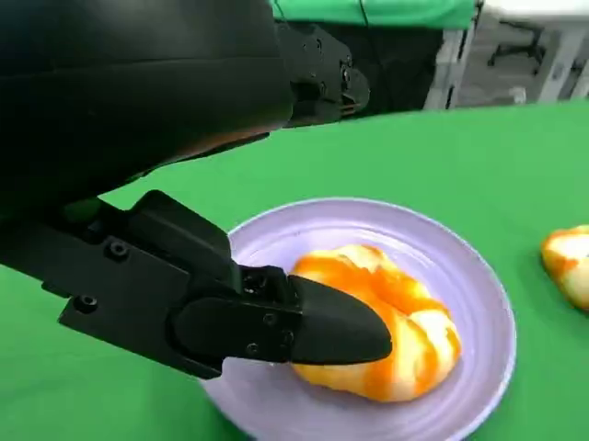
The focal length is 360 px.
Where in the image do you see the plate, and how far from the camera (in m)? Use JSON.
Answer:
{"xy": [479, 304], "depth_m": 0.225}

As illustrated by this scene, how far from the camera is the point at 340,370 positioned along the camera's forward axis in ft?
0.584

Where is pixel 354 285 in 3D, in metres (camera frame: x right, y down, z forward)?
(0.030, 0.035, 0.197)

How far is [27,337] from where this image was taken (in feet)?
0.776

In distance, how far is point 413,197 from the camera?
13.51 inches

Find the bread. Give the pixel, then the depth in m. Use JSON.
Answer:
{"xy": [405, 322], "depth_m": 0.185}

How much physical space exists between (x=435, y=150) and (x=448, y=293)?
221mm

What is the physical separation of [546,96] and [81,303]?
137.2cm

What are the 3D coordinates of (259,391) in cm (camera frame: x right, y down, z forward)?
(-2.2, 9.4, 19.8)

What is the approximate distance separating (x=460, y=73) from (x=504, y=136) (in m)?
0.587

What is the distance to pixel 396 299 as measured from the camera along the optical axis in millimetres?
205

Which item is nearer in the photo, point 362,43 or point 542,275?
point 542,275

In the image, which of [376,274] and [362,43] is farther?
[362,43]

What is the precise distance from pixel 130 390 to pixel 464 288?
0.216 meters

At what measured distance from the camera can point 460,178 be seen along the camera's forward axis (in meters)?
0.366

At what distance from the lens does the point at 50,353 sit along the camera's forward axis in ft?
0.746

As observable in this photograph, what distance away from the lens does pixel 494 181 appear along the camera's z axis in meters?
0.360

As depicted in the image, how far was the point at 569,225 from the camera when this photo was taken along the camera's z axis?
0.305m

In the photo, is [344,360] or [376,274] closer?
[344,360]
